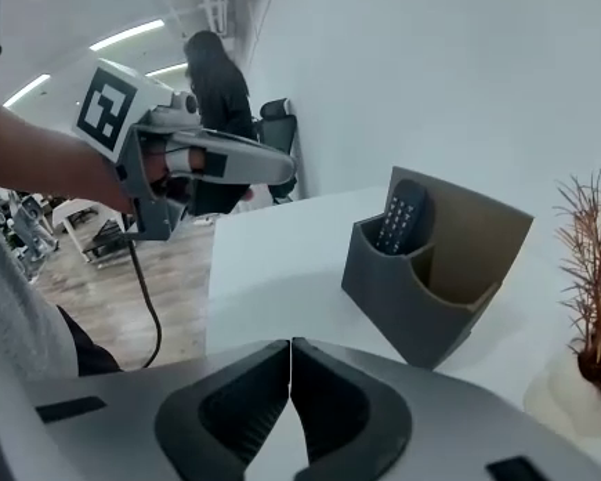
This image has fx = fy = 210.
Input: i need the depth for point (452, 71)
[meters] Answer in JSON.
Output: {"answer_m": 0.348}
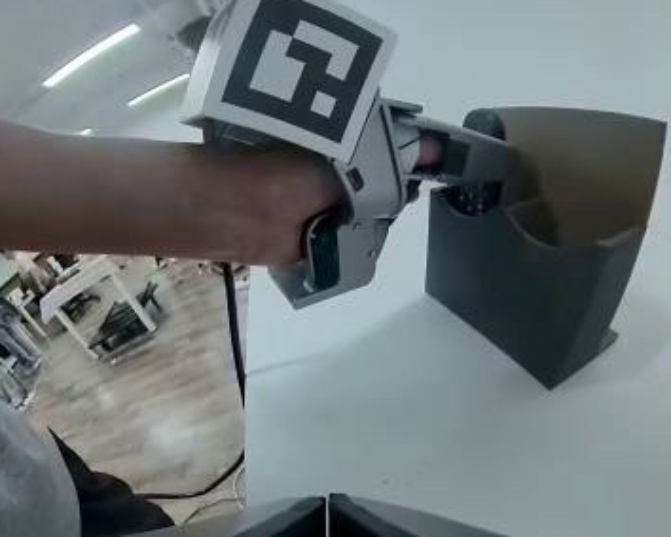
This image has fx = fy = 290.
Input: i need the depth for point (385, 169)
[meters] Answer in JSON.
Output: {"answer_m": 0.138}
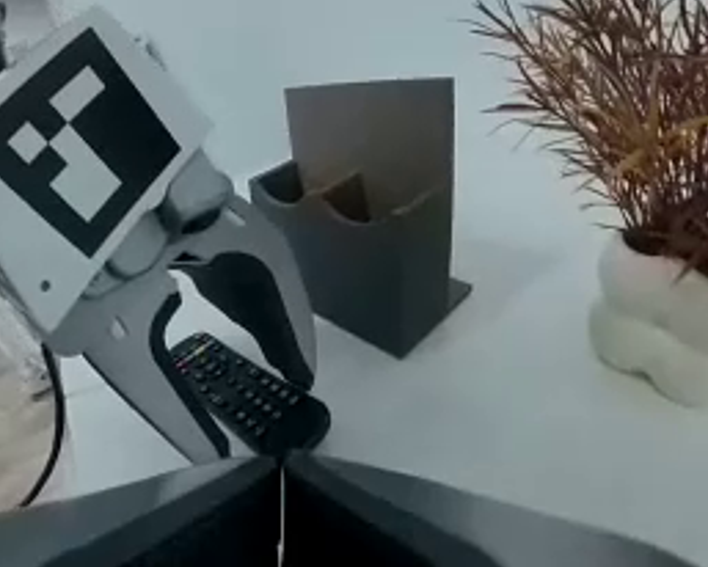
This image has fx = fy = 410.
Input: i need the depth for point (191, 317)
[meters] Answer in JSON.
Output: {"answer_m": 0.349}
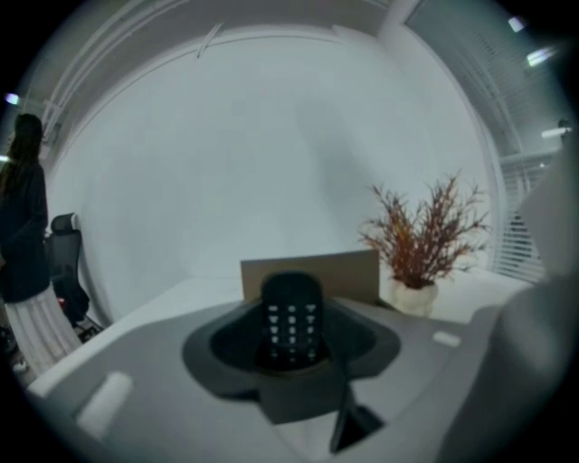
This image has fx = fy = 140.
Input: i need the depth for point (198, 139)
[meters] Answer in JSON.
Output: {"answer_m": 0.409}
